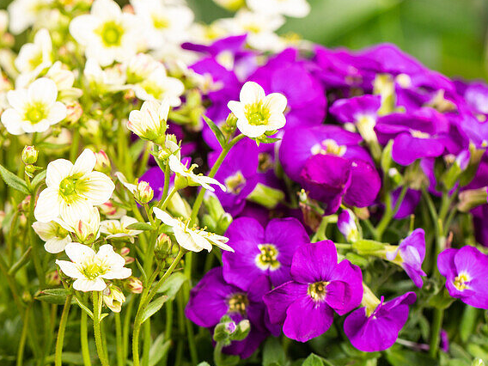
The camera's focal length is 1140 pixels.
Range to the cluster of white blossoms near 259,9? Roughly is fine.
369 mm.
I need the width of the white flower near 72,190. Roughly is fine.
19 mm.
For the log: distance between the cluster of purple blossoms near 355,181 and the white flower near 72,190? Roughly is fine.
81 mm.
